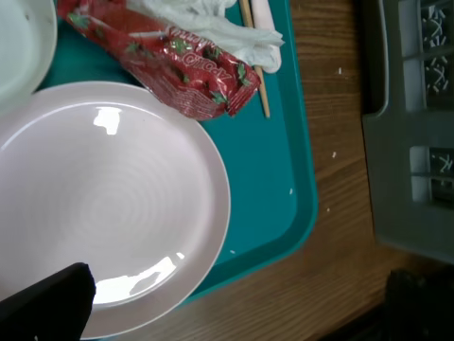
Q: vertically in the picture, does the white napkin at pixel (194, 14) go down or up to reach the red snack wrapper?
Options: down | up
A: down
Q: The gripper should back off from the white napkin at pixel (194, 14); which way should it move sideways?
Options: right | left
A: right
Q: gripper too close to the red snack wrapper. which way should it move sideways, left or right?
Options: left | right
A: right
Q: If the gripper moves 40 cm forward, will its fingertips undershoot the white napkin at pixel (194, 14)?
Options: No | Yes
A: No
